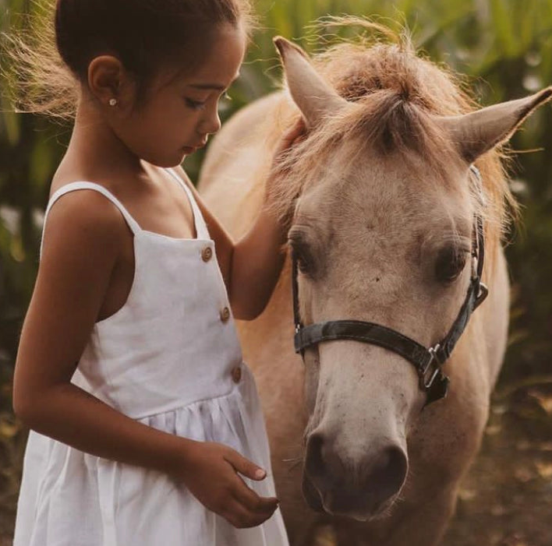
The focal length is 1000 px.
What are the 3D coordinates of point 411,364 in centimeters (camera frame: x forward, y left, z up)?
(145, -19, -13)

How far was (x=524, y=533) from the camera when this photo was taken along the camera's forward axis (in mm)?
2903

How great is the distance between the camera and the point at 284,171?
1.69 m

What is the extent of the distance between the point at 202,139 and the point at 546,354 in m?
2.41

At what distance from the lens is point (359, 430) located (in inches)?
52.8

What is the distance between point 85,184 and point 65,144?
1812 millimetres

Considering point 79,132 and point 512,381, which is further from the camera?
point 512,381

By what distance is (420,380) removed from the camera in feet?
4.87

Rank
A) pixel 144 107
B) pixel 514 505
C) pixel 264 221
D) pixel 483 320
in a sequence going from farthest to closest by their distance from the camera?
pixel 514 505
pixel 483 320
pixel 264 221
pixel 144 107

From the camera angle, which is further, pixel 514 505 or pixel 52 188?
pixel 514 505

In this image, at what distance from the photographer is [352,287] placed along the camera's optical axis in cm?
144

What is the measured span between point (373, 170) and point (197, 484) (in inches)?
20.6

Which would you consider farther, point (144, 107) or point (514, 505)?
point (514, 505)

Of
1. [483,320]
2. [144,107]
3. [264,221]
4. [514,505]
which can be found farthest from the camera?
[514,505]

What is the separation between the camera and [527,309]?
11.3 ft

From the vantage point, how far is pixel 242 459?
4.46 ft

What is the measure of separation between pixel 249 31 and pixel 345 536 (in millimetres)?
1296

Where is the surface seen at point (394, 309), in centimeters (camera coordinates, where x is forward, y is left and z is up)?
(144, -17, -5)

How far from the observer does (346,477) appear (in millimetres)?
1341

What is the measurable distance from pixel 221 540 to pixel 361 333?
375mm

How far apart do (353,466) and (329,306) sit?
9.8 inches

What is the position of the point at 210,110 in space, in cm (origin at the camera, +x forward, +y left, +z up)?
(143, 9, 24)

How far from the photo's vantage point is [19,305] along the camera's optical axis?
313 cm
